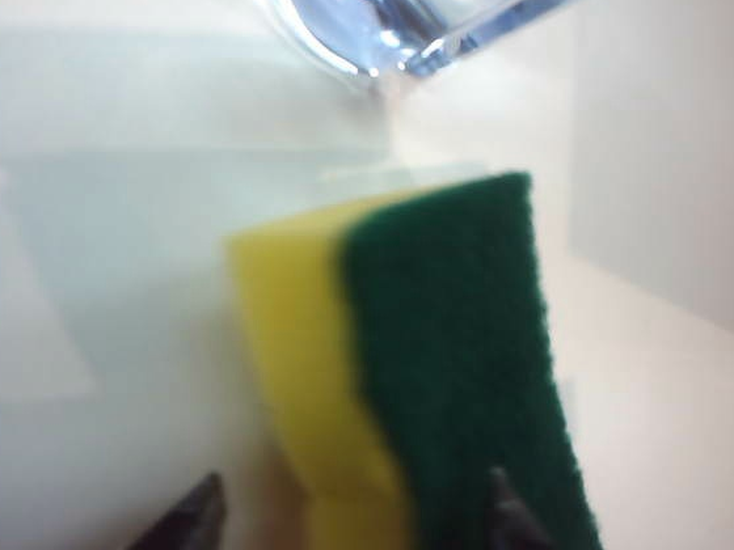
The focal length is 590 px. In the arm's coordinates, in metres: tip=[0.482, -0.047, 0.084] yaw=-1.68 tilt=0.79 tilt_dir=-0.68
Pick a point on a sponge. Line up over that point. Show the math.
Sponge: at (414, 376)
Where the gripper would land: (279, 451)
Error right in the image ≈ 0.023 m
Error up in the image ≈ 0.018 m
Image right, in the arm's axes = (cos(yaw), sin(yaw)) = (cos(-1.68), sin(-1.68)) = (-0.109, -0.994)
Image up, in the arm's axes = (-sin(yaw), cos(yaw)) = (0.994, -0.109)
Move = error right × image right + error up × image up = 0.023 × (-0.109, -0.994) + 0.018 × (0.994, -0.109) = (0.015, -0.025) m
Goal = tip + move = (0.482, -0.047) + (0.015, -0.025) = (0.497, -0.072) m
Distance to move = √(0.015² + (-0.025)²) = 0.029 m
Already lined up (within 0.02 m)? 0.029 ≥ 0.02, so no
